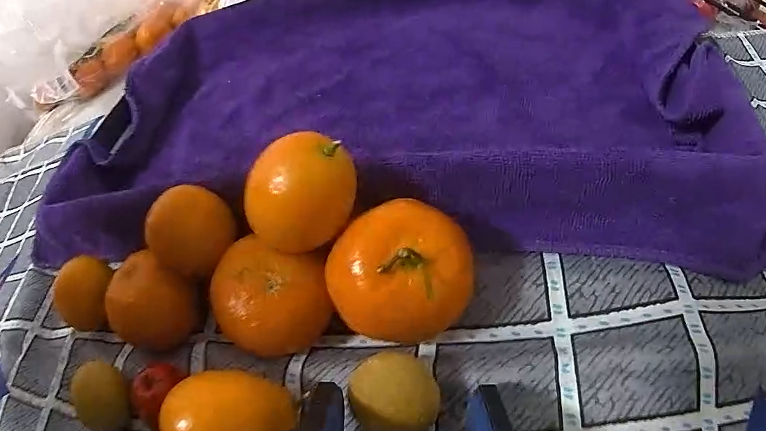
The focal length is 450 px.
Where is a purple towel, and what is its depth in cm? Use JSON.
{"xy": [555, 104], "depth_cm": 18.4}
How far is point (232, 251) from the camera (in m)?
0.137
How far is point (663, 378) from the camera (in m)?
0.114
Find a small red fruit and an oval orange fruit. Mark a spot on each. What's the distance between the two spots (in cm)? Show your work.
Small red fruit: pixel (154, 381), depth ≈ 13.2 cm
Oval orange fruit: pixel (401, 262), depth ≈ 11.6 cm
Offset in the image plane ≈ 9.1 cm
Depth offset = 13.2 − 11.6 = 1.6 cm
Distance = √(offset in the image plane² + depth offset²) = √(9.1² + 1.6²) = 9.2 cm
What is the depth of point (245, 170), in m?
0.148
